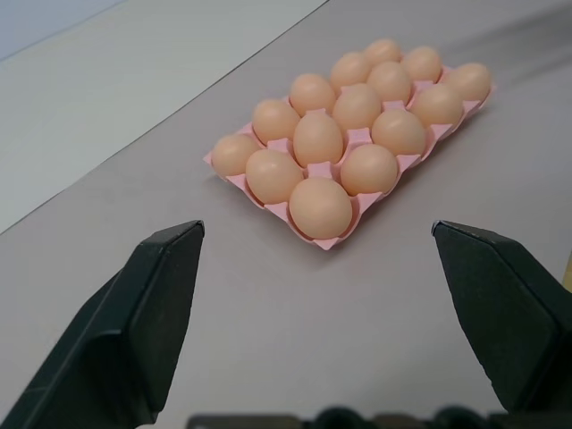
At which pixel can you see the pink egg carton, and how far away, in m? 278,210, 0.242m
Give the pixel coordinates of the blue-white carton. can't see any blue-white carton
